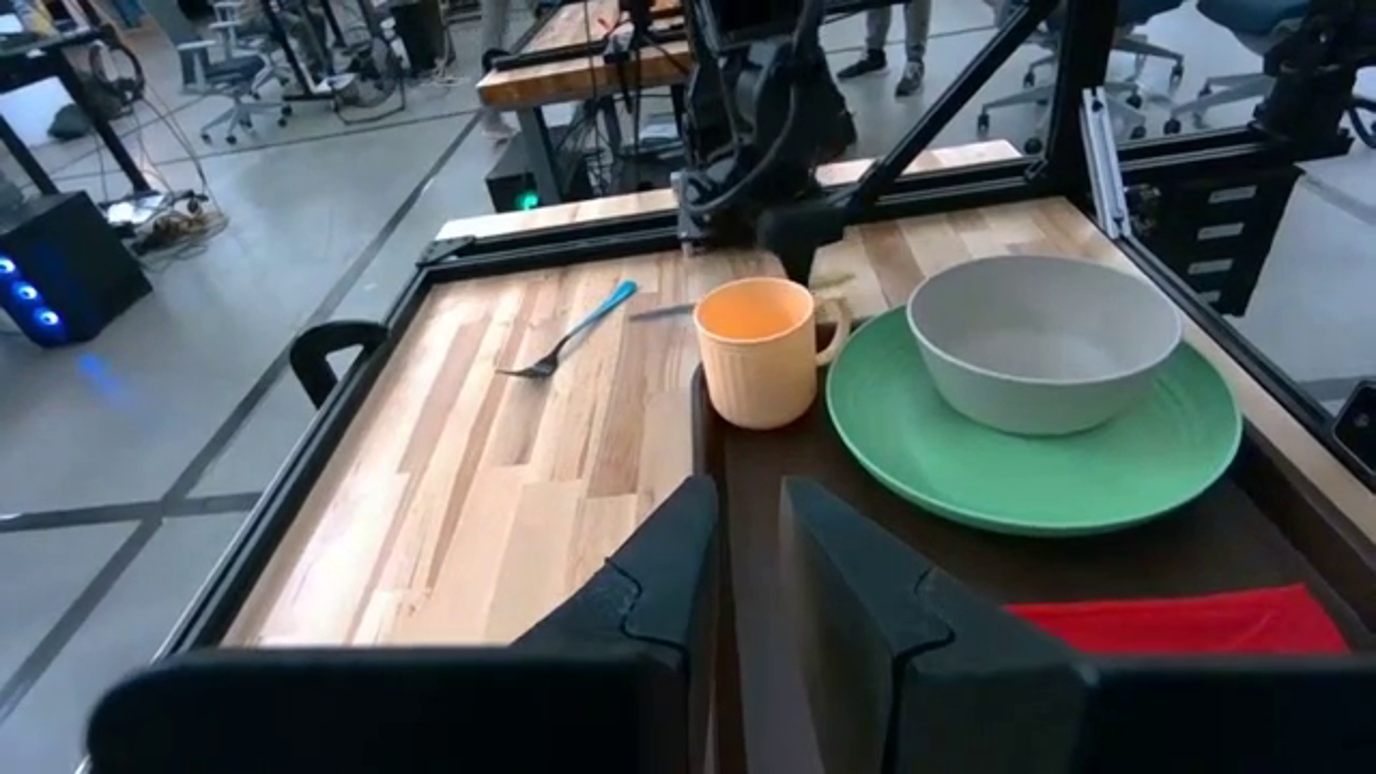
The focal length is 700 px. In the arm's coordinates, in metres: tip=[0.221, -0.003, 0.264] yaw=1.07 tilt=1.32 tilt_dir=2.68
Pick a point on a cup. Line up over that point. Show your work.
Cup: pixel (757, 314)
Spot straight below the gripper: below the picture
Offset right in the picture ≈ 0.009 m
Offset up in the picture ≈ 0.395 m
Picture right, in the arm's axes = (cos(yaw), sin(yaw)) = (cos(1.07), sin(1.07)) = (0.480, 0.877)
Picture up, in the arm's axes = (-sin(yaw), cos(yaw)) = (-0.877, 0.480)
Move = offset right × picture right + offset up × picture up = 0.009 × (0.480, 0.877) + 0.395 × (-0.877, 0.480) = (-0.342, 0.197) m
Target = tip + move = (0.221, -0.003) + (-0.342, 0.197) = (-0.121, 0.194) m
Distance to move = √((-0.342)² + 0.197²) = 0.395 m
Lined up before the move (within 0.02 m)? 0.395 ≥ 0.02, so no
